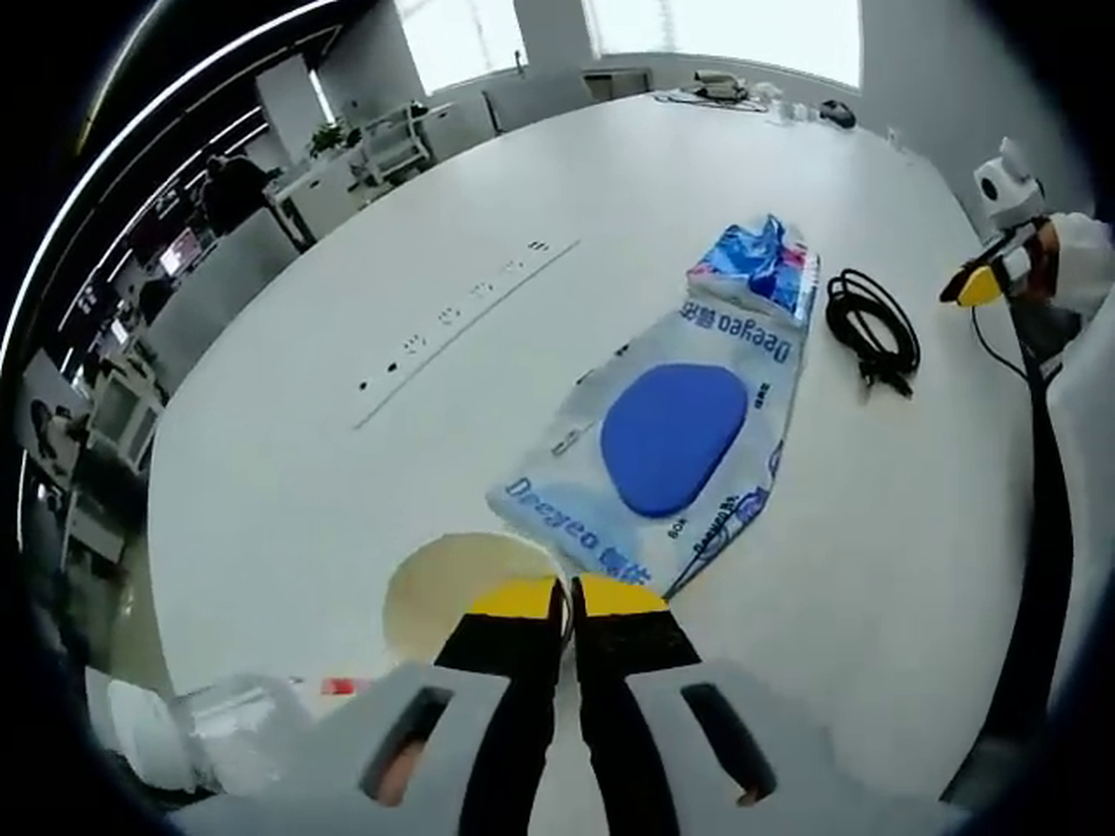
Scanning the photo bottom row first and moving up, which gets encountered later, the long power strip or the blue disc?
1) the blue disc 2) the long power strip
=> 2
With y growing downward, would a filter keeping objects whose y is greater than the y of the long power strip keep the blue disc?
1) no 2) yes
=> 2
